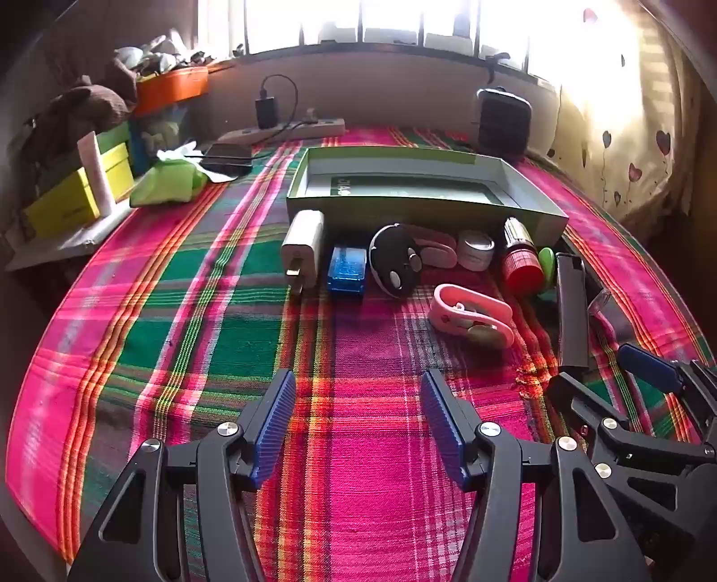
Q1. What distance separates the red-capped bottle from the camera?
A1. 15.1 centimetres

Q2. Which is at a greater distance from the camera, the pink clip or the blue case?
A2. the blue case

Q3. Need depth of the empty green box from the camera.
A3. 18.4 centimetres

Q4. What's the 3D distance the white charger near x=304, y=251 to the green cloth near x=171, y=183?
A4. 23.8 centimetres

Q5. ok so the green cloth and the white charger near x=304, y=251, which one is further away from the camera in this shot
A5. the green cloth

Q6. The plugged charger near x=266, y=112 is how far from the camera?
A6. 42.2 centimetres

